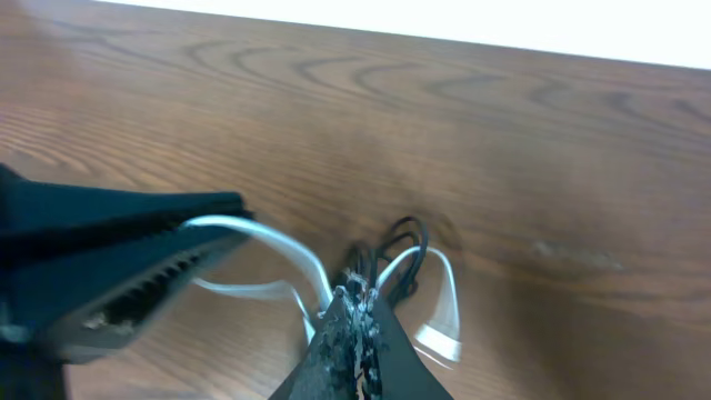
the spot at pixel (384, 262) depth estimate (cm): 37.6
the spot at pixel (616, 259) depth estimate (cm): 35.4
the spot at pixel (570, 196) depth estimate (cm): 39.2
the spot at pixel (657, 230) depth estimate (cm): 36.3
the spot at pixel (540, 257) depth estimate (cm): 36.2
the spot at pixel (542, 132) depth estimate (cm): 43.8
